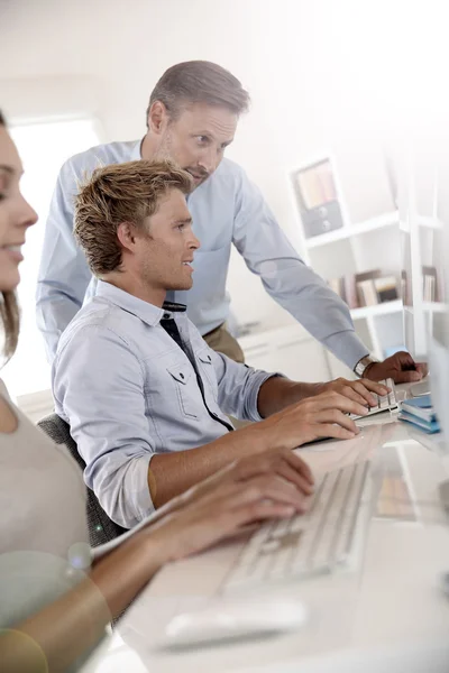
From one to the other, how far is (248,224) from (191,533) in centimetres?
58

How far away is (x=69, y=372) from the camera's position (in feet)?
2.94

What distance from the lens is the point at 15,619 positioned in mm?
527

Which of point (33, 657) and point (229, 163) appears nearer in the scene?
point (33, 657)

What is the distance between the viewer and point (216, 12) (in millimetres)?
949

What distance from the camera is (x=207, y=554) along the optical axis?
1.73 feet

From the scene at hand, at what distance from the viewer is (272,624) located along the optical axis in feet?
1.25

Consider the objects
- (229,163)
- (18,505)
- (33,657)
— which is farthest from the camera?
(229,163)

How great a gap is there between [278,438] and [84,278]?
1.17 ft

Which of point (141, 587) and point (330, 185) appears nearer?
point (141, 587)

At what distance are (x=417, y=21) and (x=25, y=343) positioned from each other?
701 mm

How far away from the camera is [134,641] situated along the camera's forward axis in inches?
16.5

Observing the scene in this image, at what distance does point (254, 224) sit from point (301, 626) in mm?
716

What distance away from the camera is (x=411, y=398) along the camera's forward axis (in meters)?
0.93

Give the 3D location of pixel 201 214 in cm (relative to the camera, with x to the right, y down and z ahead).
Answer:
(-3, -18, 99)

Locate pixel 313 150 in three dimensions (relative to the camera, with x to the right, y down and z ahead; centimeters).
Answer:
(13, -28, 102)

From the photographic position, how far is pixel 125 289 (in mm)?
945

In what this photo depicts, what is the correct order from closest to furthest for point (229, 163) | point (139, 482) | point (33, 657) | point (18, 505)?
point (33, 657)
point (18, 505)
point (139, 482)
point (229, 163)

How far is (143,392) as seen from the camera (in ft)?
2.98

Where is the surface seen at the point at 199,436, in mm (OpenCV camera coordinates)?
(-36, 142, 968)

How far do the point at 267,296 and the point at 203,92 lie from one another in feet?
1.00

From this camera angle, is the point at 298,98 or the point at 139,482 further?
the point at 298,98

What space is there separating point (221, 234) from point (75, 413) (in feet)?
1.09
